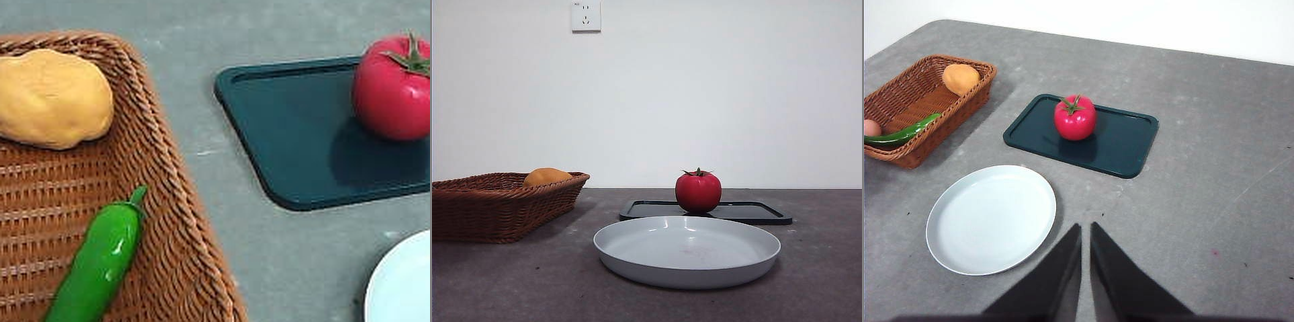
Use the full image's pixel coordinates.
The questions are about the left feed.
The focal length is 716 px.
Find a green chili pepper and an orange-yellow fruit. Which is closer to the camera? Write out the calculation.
Green chili pepper: pixel (78, 299), depth ~ 38.5 cm
Orange-yellow fruit: pixel (41, 95), depth ~ 46.0 cm
Compare the depths: 38.5 < 46.0
Answer: green chili pepper
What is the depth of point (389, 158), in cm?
55.9
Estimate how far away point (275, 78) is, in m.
0.617
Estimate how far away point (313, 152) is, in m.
0.552
